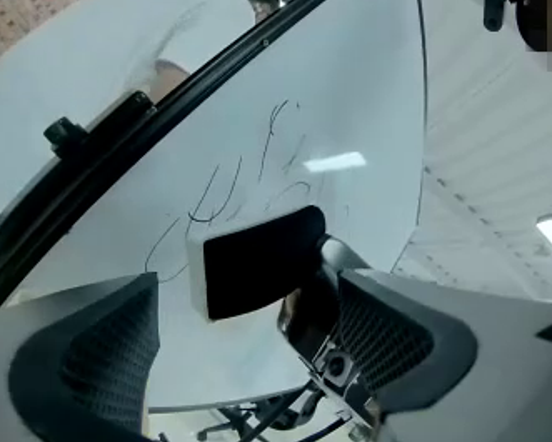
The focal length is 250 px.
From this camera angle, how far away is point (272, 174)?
27.4 cm

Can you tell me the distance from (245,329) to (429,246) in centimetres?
433.2

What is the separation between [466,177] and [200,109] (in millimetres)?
2923

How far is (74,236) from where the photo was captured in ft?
0.514

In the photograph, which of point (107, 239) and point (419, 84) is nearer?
point (107, 239)

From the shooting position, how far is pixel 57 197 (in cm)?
12.9

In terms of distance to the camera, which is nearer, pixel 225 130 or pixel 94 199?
pixel 94 199

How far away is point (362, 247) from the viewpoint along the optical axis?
645mm

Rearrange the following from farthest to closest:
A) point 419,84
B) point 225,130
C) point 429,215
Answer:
point 429,215 → point 419,84 → point 225,130

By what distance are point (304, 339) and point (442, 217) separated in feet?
11.315

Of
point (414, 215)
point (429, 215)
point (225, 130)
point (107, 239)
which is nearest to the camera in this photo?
point (107, 239)

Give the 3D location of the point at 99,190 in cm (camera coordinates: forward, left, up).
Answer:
(15.2, 12.2, 1.5)

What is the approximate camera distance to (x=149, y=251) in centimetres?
21.0

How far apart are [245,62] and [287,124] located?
0.285 feet

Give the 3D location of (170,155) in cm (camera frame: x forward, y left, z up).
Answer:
(18.1, 8.2, 4.8)

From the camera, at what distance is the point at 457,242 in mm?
3248

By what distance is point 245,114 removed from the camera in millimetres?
211

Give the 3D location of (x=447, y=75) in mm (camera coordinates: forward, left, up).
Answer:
(1501, -1333, 991)

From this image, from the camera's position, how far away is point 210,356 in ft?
1.214

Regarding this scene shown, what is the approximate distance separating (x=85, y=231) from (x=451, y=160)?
2.851m

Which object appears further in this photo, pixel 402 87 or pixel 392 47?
pixel 402 87

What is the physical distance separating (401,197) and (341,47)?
58.8cm

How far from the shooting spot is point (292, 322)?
0.261m
